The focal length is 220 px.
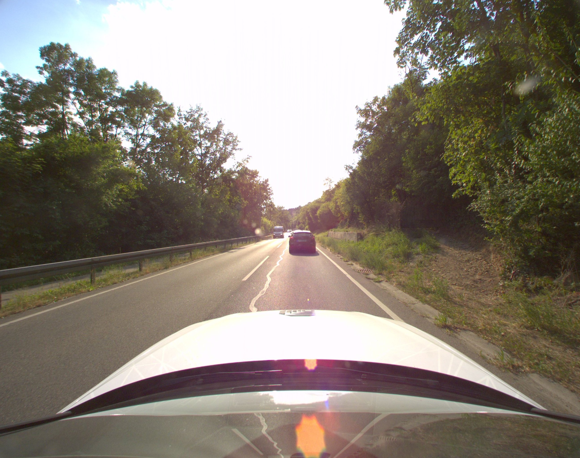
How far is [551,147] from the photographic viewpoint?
3329 millimetres

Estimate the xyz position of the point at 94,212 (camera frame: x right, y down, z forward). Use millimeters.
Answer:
(-9689, -717, 10516)

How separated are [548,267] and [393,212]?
7323 millimetres

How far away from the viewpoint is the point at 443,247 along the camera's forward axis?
9118 millimetres

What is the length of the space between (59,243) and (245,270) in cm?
942

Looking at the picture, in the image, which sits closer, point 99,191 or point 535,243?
point 535,243

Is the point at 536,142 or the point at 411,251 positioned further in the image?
the point at 411,251

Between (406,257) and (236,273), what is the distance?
6.81 meters

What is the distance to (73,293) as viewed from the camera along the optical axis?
5347 millimetres

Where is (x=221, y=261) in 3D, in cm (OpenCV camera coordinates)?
(-361, 164, 1086)

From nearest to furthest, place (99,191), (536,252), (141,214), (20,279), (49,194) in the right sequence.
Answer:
1. (20,279)
2. (536,252)
3. (49,194)
4. (99,191)
5. (141,214)

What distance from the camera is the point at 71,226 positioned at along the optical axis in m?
8.82

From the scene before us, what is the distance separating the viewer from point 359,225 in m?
23.3

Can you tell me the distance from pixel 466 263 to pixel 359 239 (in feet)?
31.1

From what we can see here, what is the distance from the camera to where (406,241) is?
34.2ft

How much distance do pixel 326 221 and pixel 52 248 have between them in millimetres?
38721

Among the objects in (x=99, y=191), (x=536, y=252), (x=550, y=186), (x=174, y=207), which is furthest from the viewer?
(x=174, y=207)

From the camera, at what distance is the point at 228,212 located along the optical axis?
27565 mm

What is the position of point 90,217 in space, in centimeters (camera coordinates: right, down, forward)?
(-886, -43, 946)

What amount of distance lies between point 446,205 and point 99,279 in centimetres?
1498

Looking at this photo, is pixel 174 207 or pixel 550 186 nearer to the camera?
pixel 550 186

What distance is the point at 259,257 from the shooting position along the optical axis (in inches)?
471

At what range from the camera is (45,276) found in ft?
16.7
